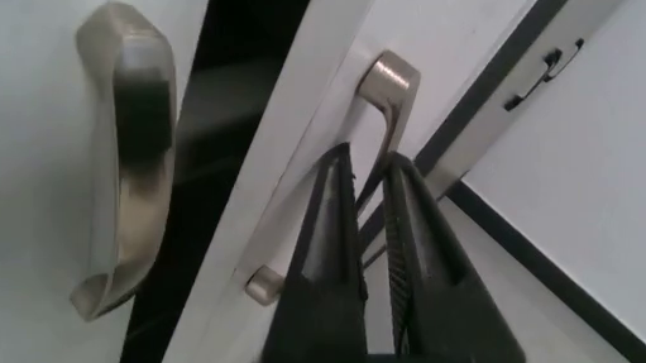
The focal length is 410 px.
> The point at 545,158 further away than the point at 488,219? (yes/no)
No
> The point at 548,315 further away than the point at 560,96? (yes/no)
Yes
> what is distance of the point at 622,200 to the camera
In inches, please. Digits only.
36.2
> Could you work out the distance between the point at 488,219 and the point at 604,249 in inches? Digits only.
11.5
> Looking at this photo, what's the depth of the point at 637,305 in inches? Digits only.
40.9
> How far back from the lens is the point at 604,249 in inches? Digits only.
41.3
